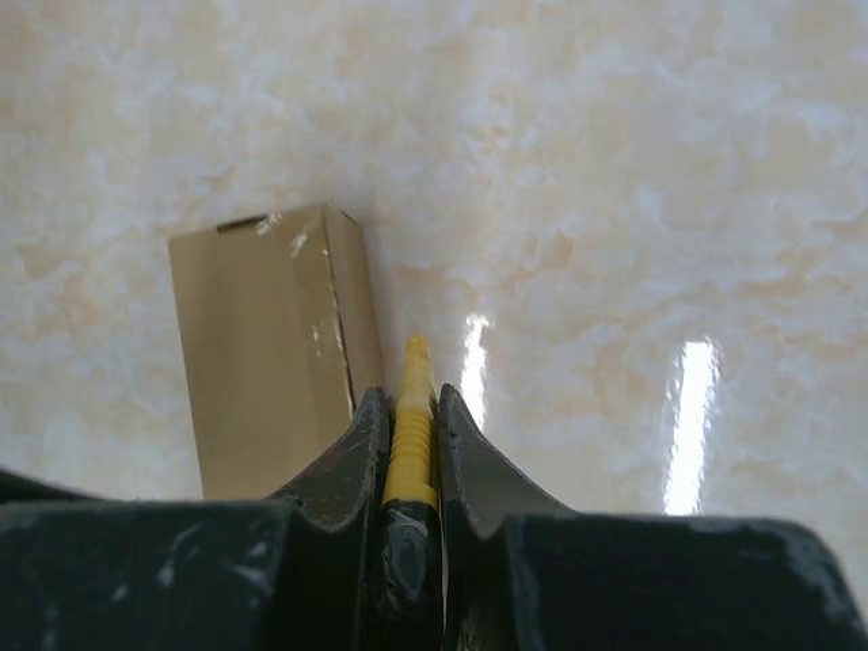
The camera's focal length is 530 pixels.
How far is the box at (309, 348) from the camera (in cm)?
28.0
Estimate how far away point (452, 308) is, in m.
0.302
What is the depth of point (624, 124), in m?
0.281
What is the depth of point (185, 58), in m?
0.337
